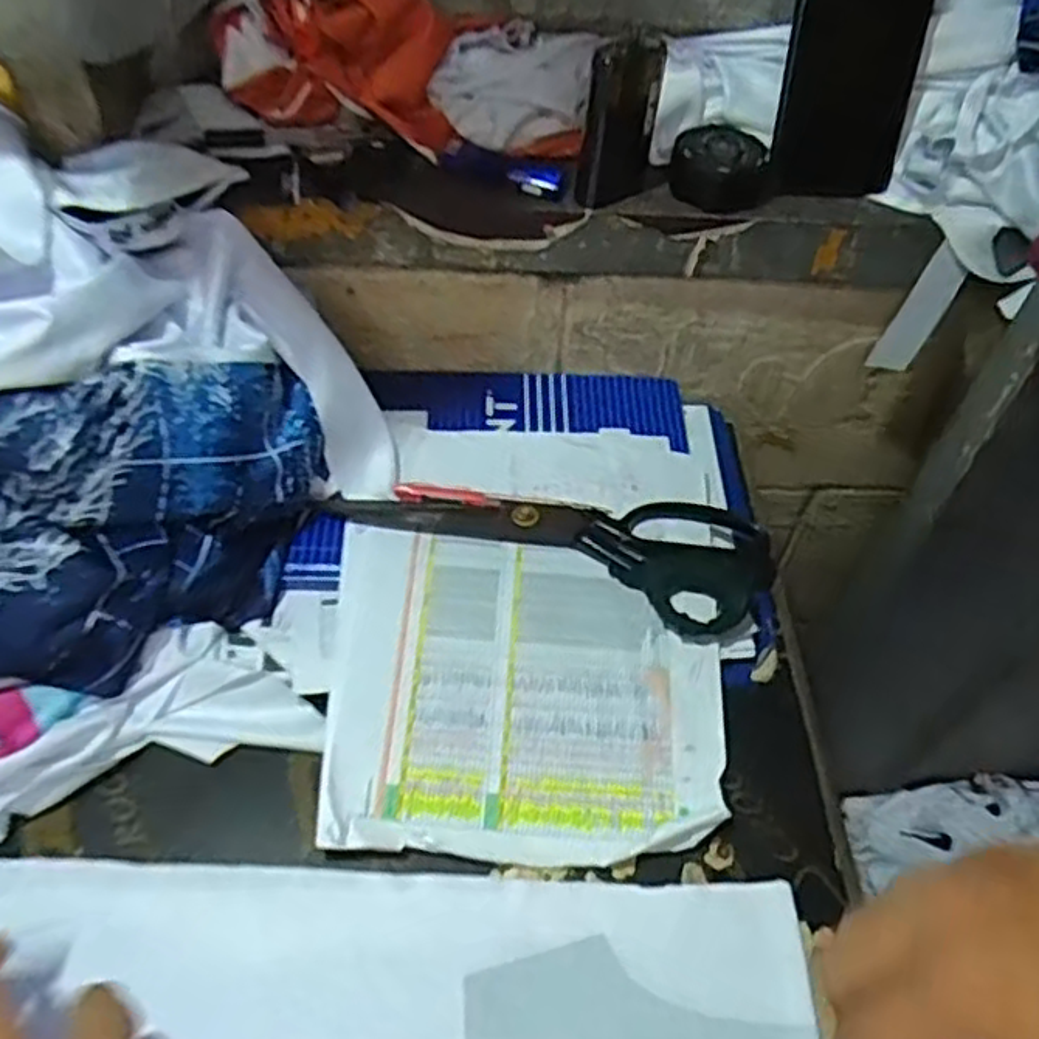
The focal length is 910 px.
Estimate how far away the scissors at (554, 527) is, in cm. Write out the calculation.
Opposite edges: (341, 501), (730, 633)
Actual span parallel to the image plane ≈ 25.9 cm
Span in the image = √((730 - 341)² + (633 - 501)²) = 411 px
Depth = focal length · actual span / span in the image = 910 · 25.9 / 411 = 57.3 cm
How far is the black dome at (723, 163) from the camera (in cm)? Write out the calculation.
Opposite edges: (667, 168), (767, 168)
Actual span parallel to the image plane ≈ 6.2 cm
Span in the image = 767 - 667 = 100 px
Depth = focal length · actual span / span in the image = 910 · 6.2 / 100 = 56.4 cm
